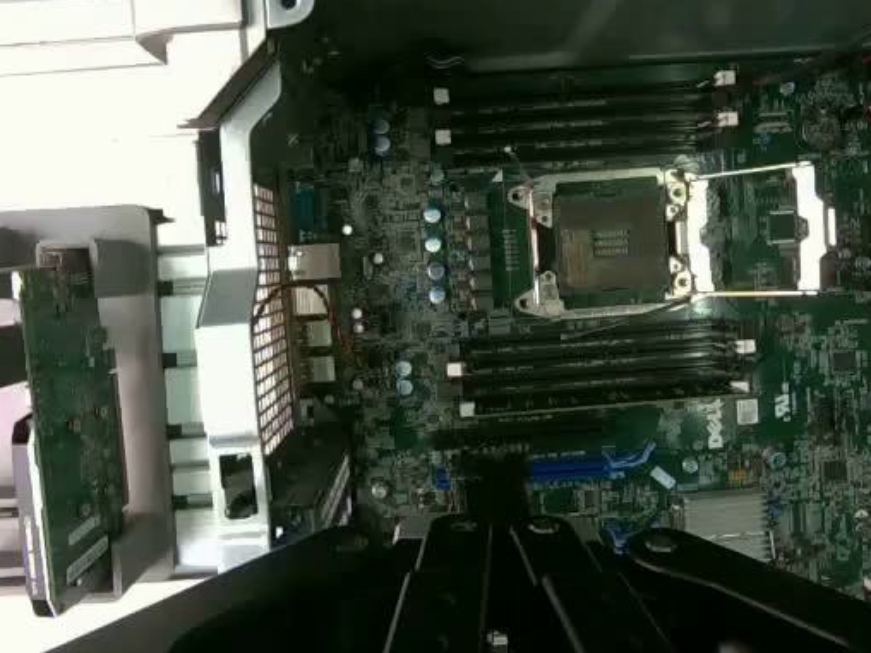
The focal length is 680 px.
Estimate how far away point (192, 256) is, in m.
0.37
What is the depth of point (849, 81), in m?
0.35
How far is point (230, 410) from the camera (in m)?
0.20
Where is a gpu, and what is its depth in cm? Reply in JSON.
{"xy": [71, 427], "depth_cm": 30.7}
